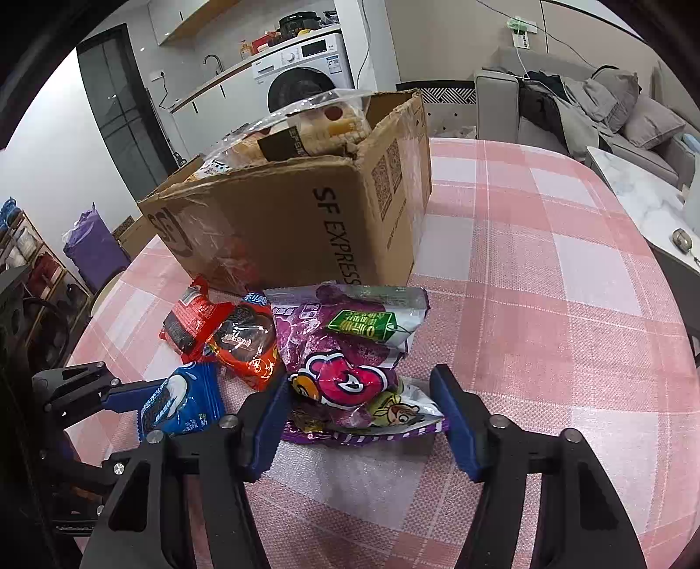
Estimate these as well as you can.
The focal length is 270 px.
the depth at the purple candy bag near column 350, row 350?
108 mm
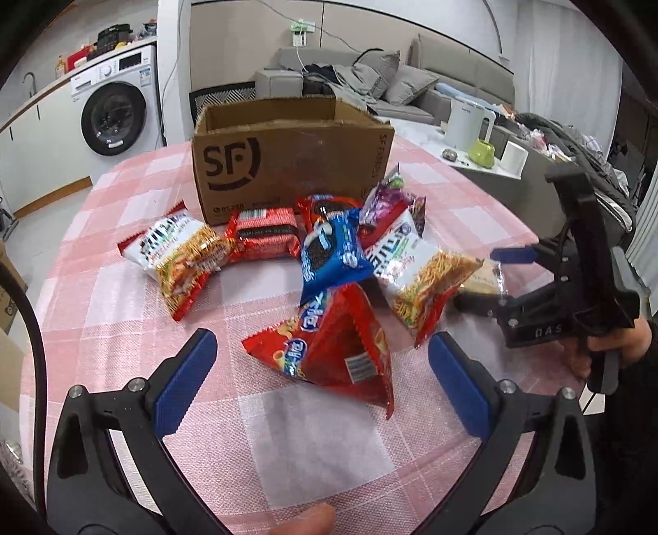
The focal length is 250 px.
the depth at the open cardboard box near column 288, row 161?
269 mm
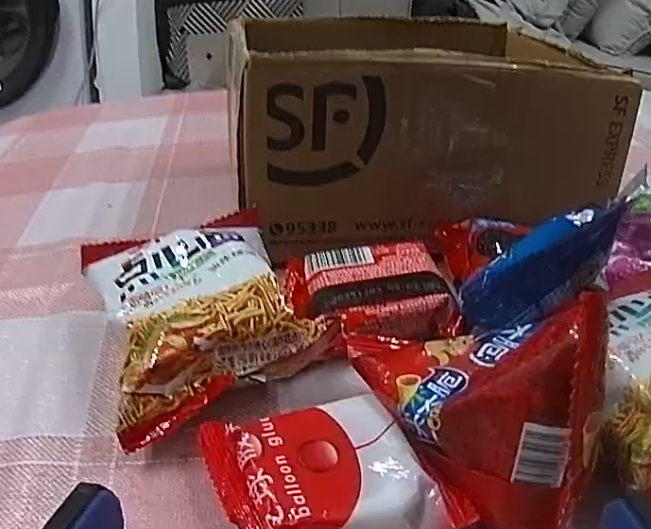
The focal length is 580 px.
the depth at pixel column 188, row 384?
217 mm
